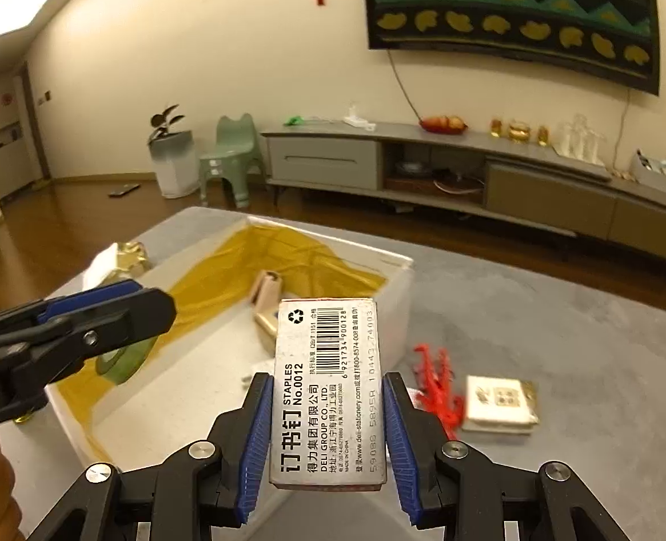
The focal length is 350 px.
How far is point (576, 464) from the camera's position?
0.236 m

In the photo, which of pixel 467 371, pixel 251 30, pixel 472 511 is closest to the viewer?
pixel 472 511

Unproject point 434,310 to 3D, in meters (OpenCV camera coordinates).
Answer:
(0.132, 0.051, 0.446)

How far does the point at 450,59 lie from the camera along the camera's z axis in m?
1.418

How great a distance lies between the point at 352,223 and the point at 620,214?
126.1 centimetres

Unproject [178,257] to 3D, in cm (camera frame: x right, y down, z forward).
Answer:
(-17.0, -1.6, 36.3)

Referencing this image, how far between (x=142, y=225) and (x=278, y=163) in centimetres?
97.4

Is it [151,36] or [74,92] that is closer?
[151,36]

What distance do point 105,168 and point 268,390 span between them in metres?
4.037

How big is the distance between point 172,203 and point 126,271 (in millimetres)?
2006

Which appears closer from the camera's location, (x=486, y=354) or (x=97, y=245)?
(x=486, y=354)

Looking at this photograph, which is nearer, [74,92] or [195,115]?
[195,115]

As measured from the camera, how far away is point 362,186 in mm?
1635

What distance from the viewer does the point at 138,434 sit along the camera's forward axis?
0.970 feet

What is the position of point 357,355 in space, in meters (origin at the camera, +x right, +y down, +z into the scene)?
(0.008, 0.029, 0.118)

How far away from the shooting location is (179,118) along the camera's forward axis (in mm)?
2122

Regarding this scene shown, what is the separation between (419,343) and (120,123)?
3.407 m

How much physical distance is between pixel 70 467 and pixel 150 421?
11.5cm

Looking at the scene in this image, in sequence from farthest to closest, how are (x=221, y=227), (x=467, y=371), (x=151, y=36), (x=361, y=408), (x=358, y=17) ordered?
(x=151, y=36)
(x=358, y=17)
(x=221, y=227)
(x=467, y=371)
(x=361, y=408)

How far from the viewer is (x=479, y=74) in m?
1.396

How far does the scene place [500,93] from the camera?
1.398 m

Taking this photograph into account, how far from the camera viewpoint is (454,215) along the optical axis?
173.0 centimetres

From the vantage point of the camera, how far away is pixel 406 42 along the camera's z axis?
4.525 ft
